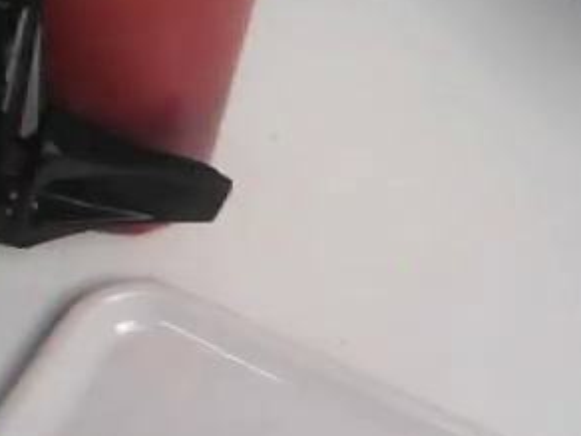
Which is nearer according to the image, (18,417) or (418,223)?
(18,417)

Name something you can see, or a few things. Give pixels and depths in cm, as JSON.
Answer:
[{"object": "bottle", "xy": [156, 2], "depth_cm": 28.8}]

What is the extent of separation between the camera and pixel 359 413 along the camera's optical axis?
0.374m

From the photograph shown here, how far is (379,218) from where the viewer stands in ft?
1.429

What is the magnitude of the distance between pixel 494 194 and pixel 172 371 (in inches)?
7.26

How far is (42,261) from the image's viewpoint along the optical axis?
378mm

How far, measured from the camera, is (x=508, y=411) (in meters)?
0.392

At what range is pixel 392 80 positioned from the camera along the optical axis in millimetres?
493

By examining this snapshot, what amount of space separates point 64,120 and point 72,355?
0.293ft

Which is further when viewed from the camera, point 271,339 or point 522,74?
point 522,74

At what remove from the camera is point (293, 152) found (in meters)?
0.446

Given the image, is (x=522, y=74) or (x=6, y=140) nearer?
(x=6, y=140)

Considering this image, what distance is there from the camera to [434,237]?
436 mm

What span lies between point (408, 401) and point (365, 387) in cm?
1.8

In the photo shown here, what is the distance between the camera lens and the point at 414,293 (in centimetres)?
41.6

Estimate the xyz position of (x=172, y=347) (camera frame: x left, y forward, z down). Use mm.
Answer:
(45, 370, 49)

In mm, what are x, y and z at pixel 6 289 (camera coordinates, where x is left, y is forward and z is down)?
(105, 366, 27)

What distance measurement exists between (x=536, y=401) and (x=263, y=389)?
11.3 cm
